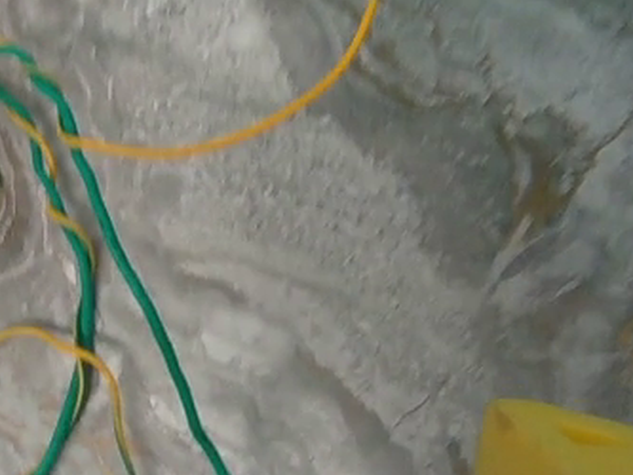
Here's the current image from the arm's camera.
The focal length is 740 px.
Find the real distance, not the image one, between the surface at 371,339 and the surface at 345,401. Answer in mm. Answer in a sentence. Answer: The direct distance between the surface at 371,339 and the surface at 345,401 works out to 16 mm.
Find the real distance, not the image one, between the surface at 65,42 and the surface at 54,466. Answer in mm. Answer in a sentence. Answer: The direct distance between the surface at 65,42 and the surface at 54,466 works out to 131 mm.
Find the real distance, not the image one, between the surface at 270,166 and the surface at 170,25. Answer in mm. Answer in a sentence. Answer: The direct distance between the surface at 270,166 and the surface at 170,25 works out to 61 mm.
how far away is the surface at 270,166 from the camera in this shot
Answer in mm. Answer in a sentence. Answer: The estimated depth of the surface at 270,166 from the camera is 207 mm.
What's the depth of the surface at 371,339 in this frame in mm? Answer in a sentence. Answer: In camera coordinates, the surface at 371,339 has a depth of 189 mm.
delta depth the surface at 65,42 vs the surface at 54,466 in mm? Answer in a sentence. Answer: Subtracting the depth of the surface at 54,466 from that of the surface at 65,42 gives 40 mm.
Which lies at the greater depth: the surface at 170,25 or the surface at 223,460? Answer in a sentence. Answer: Ranking the surface at 170,25 and the surface at 223,460 by depth, the farther comes out as the surface at 170,25.
Is the surface at 345,401 more than 400 mm from where the picture was taken? Answer: no
